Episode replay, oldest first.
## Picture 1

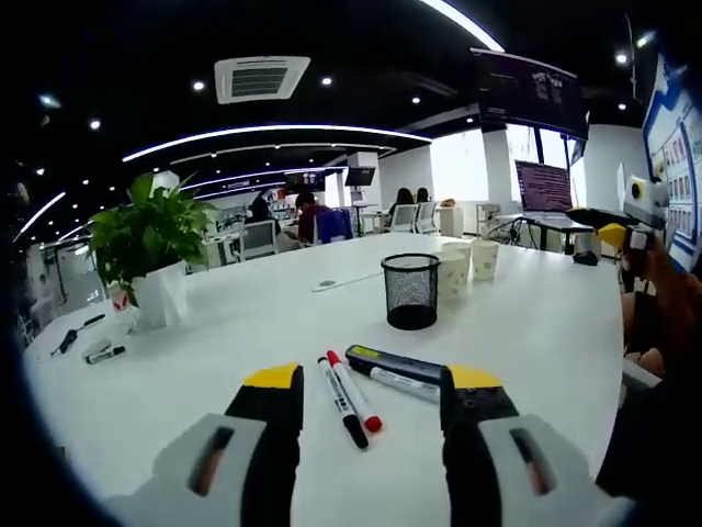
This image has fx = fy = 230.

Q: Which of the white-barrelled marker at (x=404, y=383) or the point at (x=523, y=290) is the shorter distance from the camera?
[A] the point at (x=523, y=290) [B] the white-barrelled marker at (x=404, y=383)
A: B
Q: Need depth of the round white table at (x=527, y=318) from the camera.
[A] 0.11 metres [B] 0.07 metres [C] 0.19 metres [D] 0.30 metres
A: D
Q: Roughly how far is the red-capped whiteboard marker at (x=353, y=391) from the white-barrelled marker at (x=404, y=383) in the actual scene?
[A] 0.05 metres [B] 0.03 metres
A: A
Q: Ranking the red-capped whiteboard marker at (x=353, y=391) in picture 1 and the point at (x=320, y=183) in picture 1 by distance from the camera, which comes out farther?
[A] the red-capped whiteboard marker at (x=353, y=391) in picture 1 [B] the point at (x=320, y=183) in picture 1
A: B
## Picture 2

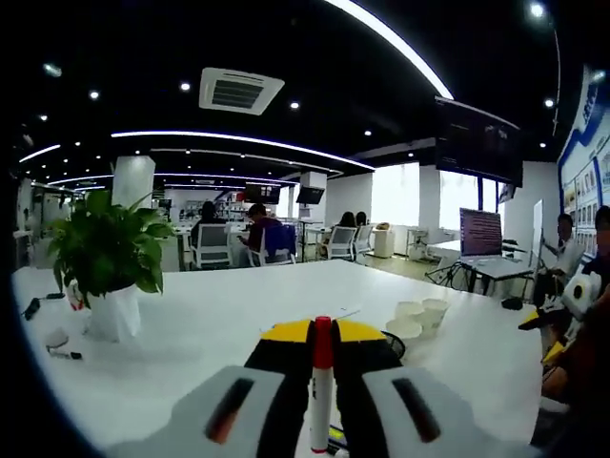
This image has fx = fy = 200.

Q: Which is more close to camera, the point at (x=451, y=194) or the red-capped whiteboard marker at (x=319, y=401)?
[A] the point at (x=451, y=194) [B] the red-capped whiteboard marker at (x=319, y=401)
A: B
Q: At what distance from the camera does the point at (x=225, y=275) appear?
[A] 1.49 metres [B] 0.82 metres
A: B
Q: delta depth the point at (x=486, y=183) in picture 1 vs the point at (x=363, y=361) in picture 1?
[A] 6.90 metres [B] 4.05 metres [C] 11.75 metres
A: B
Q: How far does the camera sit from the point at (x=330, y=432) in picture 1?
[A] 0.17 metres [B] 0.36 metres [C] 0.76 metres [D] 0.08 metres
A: A
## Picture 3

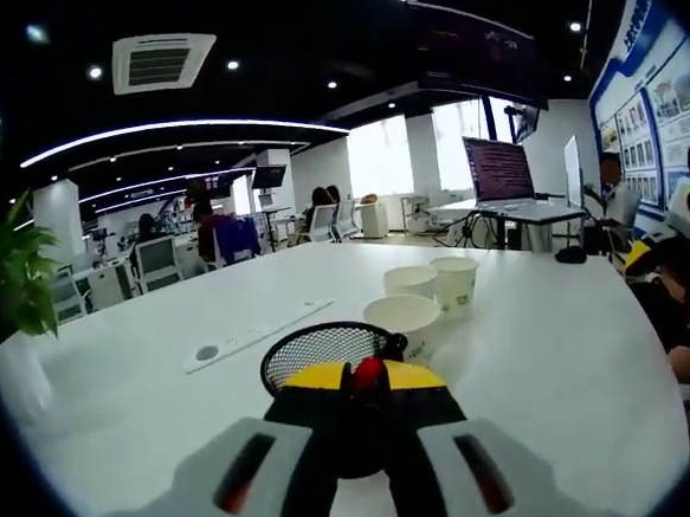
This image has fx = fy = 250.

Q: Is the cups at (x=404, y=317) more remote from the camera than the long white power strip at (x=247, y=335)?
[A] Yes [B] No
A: B
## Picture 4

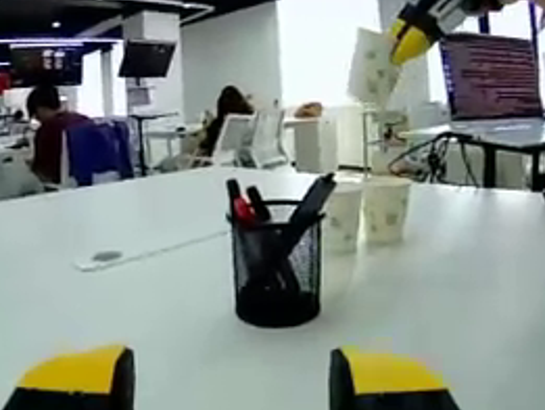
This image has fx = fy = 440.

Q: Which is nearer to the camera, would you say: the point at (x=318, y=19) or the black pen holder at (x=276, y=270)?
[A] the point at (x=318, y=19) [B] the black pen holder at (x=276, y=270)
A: B
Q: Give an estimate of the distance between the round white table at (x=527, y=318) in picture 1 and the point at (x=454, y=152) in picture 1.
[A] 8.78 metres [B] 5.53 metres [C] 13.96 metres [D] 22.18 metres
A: B
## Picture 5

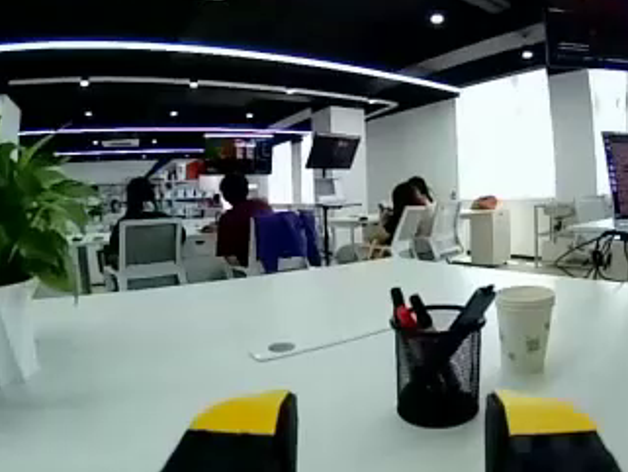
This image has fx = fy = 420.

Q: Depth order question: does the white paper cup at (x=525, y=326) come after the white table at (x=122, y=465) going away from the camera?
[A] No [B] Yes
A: B
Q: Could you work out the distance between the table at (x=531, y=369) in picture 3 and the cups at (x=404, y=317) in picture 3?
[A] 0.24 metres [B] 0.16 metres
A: B
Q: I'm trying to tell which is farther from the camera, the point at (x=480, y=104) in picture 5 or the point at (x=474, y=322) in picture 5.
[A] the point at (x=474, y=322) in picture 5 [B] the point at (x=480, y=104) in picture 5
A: B
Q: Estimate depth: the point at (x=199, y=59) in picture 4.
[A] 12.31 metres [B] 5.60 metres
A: B
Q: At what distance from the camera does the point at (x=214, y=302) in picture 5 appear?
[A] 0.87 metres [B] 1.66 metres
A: A
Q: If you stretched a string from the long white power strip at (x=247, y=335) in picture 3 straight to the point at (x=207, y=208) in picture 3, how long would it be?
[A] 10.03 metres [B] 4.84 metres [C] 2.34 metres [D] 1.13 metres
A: C
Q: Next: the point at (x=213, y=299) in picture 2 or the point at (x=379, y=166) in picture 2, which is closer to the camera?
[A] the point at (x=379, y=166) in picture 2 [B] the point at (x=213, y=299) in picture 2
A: B
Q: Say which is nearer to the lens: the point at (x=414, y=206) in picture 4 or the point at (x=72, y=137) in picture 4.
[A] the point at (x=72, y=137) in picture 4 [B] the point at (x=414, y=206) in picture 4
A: B
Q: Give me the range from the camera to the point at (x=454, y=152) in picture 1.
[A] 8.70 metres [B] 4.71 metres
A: B
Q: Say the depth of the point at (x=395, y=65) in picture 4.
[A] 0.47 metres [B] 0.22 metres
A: A
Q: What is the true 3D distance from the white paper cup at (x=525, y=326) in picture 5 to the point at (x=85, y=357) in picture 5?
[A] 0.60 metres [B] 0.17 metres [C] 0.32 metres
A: A
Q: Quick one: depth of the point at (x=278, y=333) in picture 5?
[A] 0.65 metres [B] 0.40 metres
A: A
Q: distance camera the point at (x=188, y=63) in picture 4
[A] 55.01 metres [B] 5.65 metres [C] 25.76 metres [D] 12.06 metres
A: B
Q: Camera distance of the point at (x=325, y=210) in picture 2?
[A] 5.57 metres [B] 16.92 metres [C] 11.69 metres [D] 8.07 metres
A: A
